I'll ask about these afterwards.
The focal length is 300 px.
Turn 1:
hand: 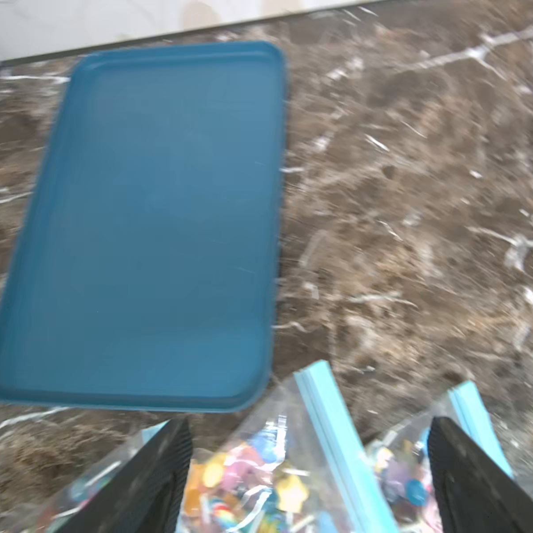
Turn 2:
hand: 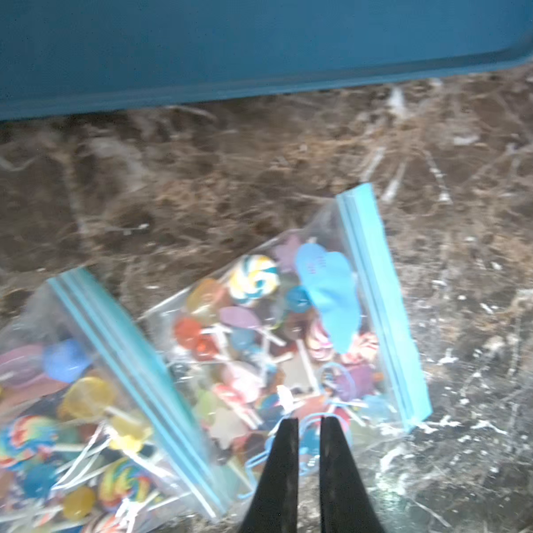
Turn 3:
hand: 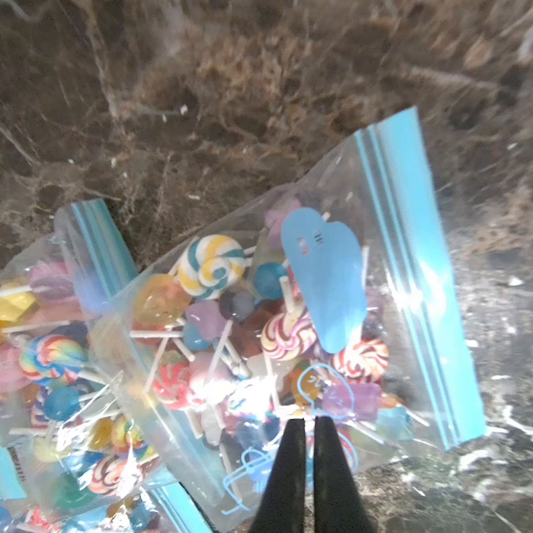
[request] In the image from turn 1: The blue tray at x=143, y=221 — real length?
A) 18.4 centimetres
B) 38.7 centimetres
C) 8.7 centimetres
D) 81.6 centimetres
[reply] B) 38.7 centimetres
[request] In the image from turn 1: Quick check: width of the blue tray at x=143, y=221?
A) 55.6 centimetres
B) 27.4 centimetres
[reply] B) 27.4 centimetres
